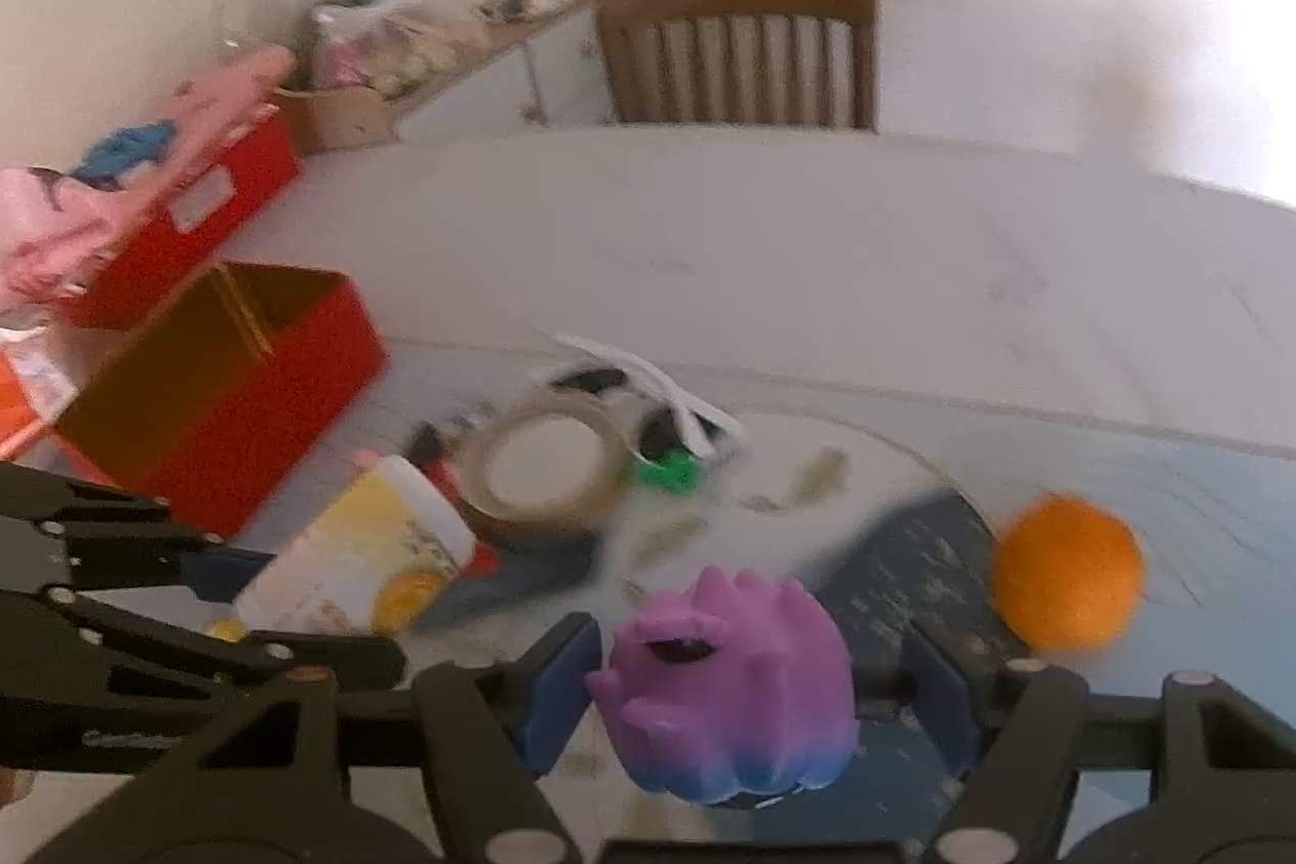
[request] how wide the purple bumpy toy is, in centimeters? Answer in JSON.
[reply] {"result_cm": 4.2}
[request] What is the distance between the camera and the purple bumpy toy, in centimeters? Answer in JSON.
[reply] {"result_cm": 11.6}
[request] Camera distance of the orange at pixel (1069, 568), in centimeters? Answer in JSON.
[reply] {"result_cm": 22.7}
[request] Distance of the red box at pixel (220, 194) from the lens, in centimeters? Answer in JSON.
[reply] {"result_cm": 60.5}
